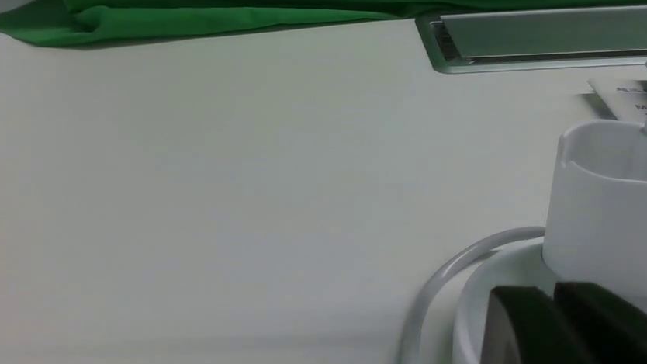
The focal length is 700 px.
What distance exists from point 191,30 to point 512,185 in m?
0.341

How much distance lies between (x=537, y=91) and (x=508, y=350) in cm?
43.0

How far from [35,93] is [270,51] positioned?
0.196 metres

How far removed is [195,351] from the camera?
1.060ft

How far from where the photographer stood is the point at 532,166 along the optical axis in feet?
1.415

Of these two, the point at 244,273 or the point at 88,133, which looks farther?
the point at 88,133

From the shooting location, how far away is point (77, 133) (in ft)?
1.633

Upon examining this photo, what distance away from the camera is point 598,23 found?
1.929 ft

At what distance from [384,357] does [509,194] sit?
143 millimetres

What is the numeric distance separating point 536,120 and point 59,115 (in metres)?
0.345

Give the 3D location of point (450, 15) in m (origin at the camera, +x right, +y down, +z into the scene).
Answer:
(0.112, -0.148, 0.627)

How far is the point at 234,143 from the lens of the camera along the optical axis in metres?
0.473

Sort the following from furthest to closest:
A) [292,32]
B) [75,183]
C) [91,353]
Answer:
[292,32] > [75,183] > [91,353]

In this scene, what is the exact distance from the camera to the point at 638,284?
29.3cm

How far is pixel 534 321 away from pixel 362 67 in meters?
0.465

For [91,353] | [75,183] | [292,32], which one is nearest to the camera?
[91,353]

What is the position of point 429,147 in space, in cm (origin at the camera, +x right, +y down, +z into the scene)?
(6.8, -2.3, 45.6)

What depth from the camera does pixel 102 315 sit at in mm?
345

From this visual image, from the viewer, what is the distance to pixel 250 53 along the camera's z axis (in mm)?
592

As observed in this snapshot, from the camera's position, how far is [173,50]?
1.989ft

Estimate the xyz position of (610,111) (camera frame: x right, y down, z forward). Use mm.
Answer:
(191, -47, 480)

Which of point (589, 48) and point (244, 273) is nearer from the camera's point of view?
point (244, 273)

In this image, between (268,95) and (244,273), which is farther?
(268,95)
